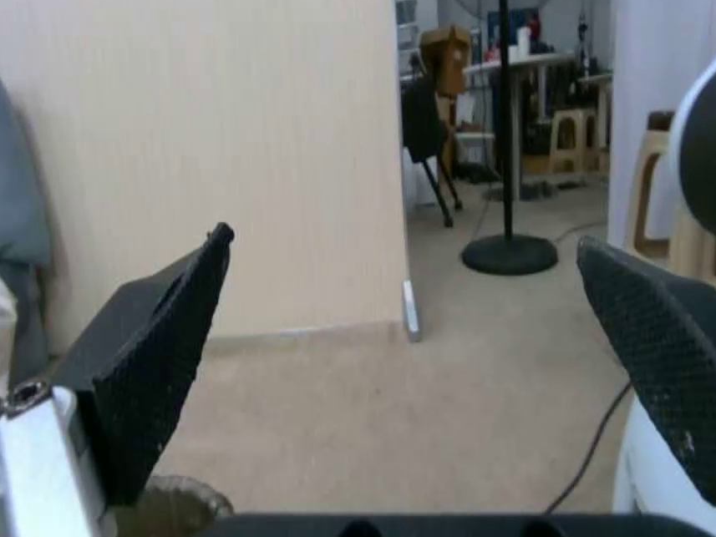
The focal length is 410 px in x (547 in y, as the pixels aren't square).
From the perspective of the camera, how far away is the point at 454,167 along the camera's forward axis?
3318mm

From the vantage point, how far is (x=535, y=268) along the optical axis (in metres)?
1.546

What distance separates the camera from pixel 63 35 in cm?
120.0

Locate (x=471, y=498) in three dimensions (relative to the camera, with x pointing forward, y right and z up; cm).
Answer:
(70.2, 19.8, -29.9)

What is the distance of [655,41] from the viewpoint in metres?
1.251

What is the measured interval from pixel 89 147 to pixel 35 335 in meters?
0.462

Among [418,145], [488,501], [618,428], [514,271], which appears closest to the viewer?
[488,501]

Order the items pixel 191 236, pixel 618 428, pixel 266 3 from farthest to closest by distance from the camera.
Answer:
pixel 191 236
pixel 266 3
pixel 618 428

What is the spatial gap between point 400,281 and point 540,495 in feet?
2.280

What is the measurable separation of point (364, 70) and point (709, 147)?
974 millimetres

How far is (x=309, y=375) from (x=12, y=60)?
1120mm

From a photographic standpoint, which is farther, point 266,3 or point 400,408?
point 266,3

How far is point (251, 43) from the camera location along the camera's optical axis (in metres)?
1.186

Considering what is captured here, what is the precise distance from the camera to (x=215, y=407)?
104.2 cm

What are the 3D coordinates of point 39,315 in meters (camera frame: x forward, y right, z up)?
(1.304, -0.993, -0.109)

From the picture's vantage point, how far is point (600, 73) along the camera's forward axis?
400.2cm

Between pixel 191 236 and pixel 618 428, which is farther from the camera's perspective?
pixel 191 236

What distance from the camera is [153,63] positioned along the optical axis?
3.958 ft

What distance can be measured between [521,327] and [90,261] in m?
1.358

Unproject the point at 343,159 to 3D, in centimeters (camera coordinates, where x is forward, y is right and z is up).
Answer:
(123.8, -4.2, 25.0)

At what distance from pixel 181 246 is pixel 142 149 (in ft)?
0.809

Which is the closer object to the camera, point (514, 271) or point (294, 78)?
point (294, 78)

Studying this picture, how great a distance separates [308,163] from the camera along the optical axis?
1.245 metres
